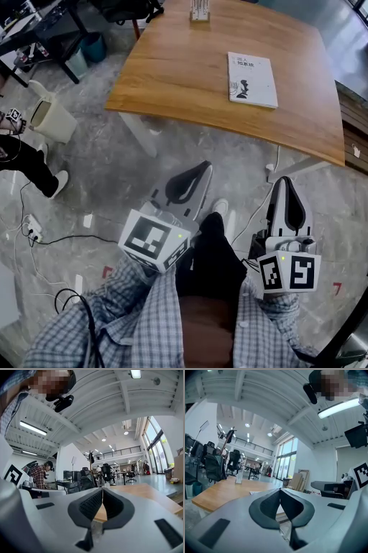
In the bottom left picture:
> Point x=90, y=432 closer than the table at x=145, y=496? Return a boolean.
false
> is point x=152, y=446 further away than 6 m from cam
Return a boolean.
false
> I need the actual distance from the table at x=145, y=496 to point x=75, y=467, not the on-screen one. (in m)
4.097 m
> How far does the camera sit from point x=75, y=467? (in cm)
405.4 cm
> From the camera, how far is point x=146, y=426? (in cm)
273.8 cm
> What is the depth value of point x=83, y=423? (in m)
1.926 m
